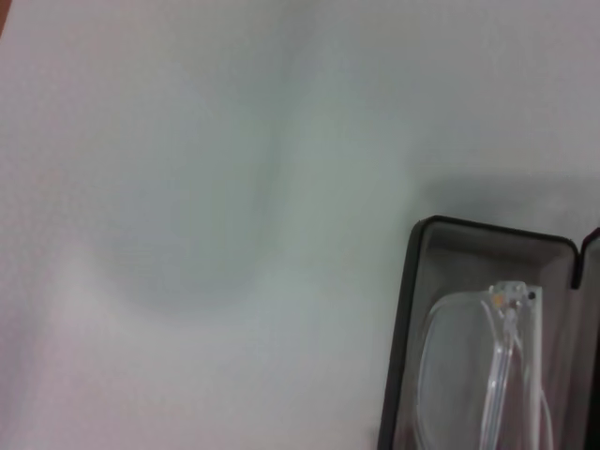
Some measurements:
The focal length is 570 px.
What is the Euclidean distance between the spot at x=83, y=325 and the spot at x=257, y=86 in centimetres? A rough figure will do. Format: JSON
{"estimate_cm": 12}
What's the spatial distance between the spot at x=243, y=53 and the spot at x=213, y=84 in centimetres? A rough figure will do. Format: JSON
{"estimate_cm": 2}
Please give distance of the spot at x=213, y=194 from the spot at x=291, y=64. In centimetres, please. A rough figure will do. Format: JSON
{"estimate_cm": 7}
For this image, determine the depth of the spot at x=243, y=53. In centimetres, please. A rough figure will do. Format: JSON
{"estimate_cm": 25}
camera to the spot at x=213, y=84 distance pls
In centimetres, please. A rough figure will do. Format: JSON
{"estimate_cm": 24}
